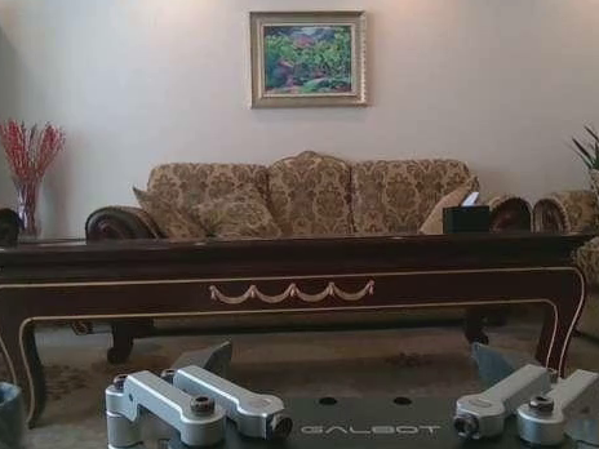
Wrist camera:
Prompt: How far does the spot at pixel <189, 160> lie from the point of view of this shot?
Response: Roughly 346.7 cm.

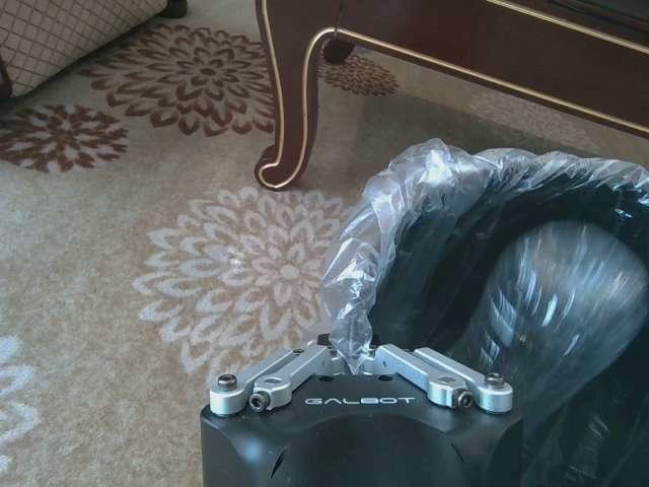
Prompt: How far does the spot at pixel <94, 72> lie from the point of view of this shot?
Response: Roughly 90.4 cm.

